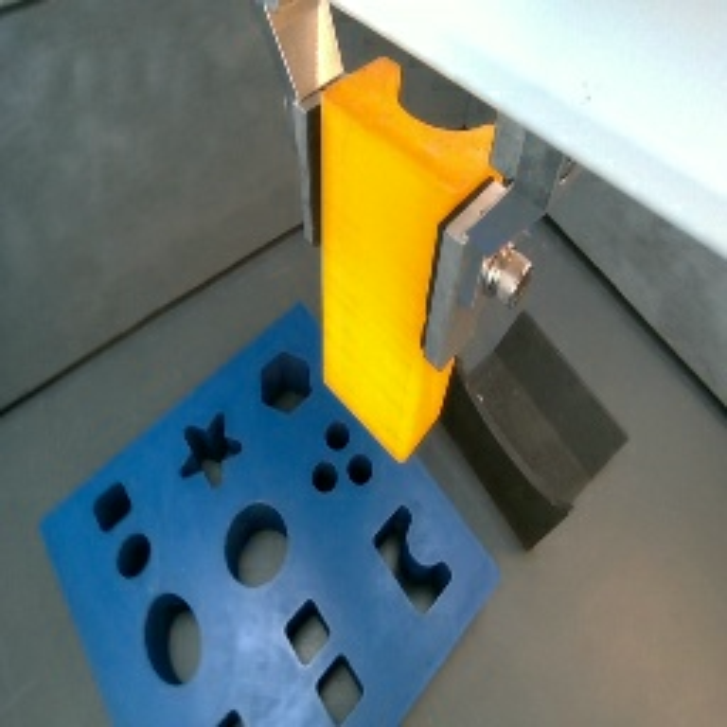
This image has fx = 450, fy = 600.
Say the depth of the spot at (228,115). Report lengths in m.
Around 0.431 m

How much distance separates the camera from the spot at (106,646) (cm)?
Around 27.6 cm

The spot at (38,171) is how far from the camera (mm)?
Around 371 mm

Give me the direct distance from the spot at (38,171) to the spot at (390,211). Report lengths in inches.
Around 15.0 in

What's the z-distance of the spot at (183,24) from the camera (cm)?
Around 40.3 cm

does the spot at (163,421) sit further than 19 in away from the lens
Nope

